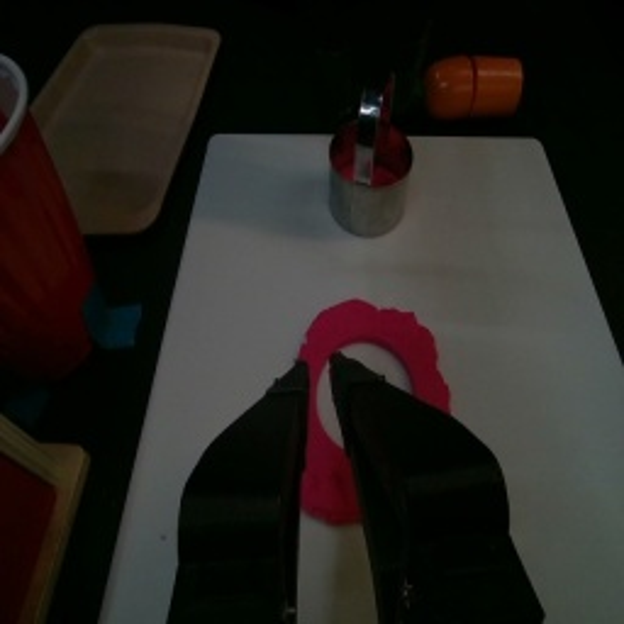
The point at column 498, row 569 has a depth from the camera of 0.067 m.
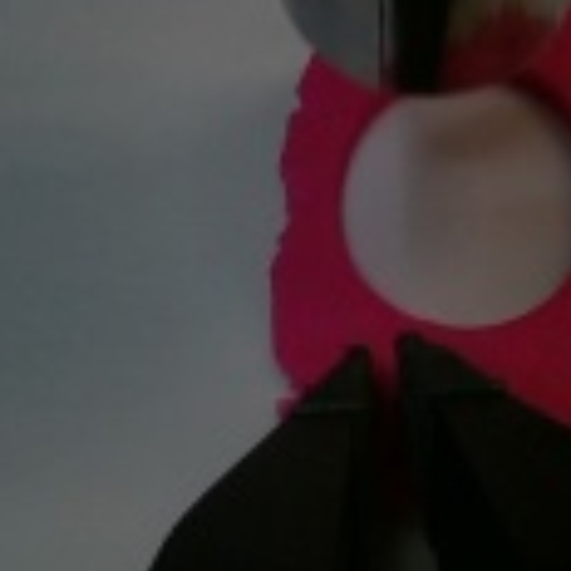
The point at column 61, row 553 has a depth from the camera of 0.166 m.
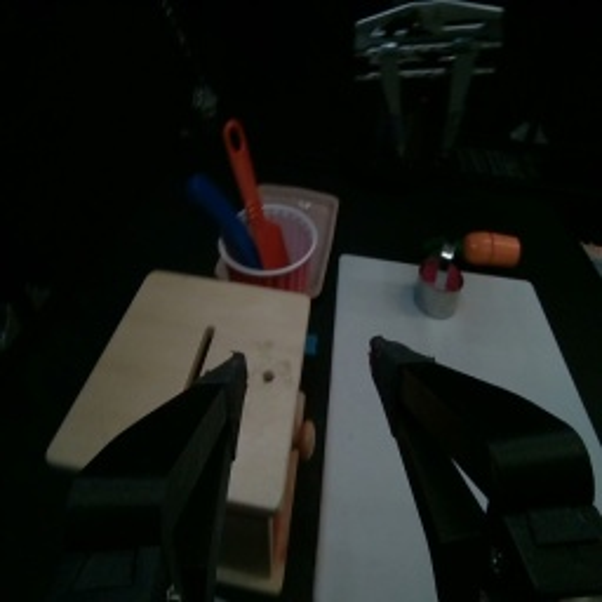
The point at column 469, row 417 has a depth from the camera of 0.084 m.
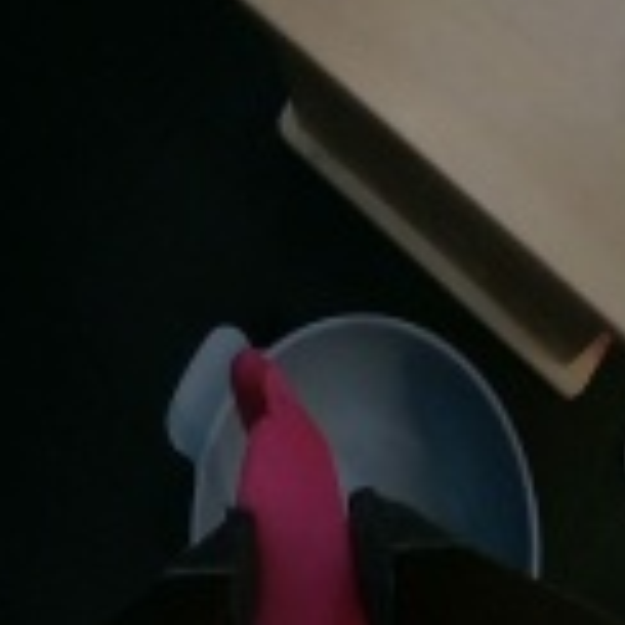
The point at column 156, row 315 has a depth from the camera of 0.367 m.
